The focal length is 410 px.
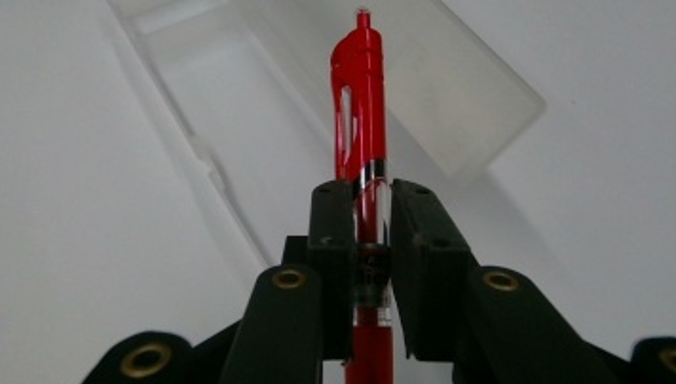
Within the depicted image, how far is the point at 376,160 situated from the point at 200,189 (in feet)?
0.445

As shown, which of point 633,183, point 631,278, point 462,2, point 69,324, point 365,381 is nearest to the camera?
point 365,381

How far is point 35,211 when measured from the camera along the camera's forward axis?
0.634 ft

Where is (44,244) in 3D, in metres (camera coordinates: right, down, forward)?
(-0.136, 0.024, 0.187)

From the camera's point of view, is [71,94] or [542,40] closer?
[71,94]

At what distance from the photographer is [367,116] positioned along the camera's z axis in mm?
97

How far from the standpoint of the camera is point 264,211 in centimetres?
20.3

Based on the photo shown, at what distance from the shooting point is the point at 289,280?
2.64 inches

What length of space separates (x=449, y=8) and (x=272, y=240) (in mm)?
196

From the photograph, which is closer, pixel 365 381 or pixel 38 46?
pixel 365 381

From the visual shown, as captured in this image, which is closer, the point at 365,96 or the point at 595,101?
the point at 365,96

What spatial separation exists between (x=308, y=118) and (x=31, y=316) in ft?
0.520

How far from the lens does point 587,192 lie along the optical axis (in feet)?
0.735

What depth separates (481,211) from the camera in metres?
0.214

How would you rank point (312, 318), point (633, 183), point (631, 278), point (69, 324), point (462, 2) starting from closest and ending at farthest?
point (312, 318)
point (69, 324)
point (631, 278)
point (633, 183)
point (462, 2)

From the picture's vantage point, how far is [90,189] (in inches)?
7.90

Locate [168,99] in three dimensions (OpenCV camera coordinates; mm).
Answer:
(-94, -51, 225)

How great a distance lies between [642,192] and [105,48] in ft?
1.038

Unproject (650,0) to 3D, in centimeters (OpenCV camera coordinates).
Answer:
(22.4, -13.7, 29.7)

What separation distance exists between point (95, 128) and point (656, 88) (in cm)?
33.4

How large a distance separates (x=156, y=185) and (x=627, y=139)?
10.37 inches

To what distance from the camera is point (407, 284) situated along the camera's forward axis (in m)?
0.075

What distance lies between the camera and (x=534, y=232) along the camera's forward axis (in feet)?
0.693
